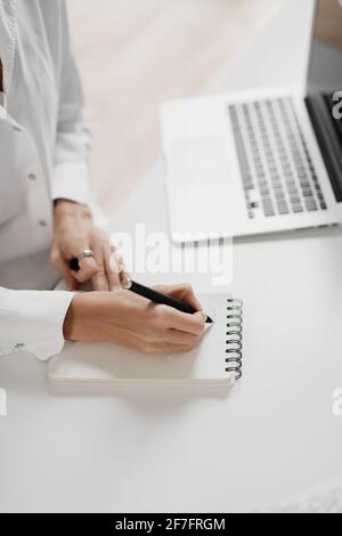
What depth does the camera see the laptop keyboard at?
Around 50.9 in
How far does the spiral wire binding at column 234, row 338 sit from the laptop keyboard at column 275, row 160?
Around 11.5 in
please estimate depth for the black pen
Around 43.9 in
Tell me how far into the scene the white spiral notebook sits, measured from the camera.
Around 43.5 in
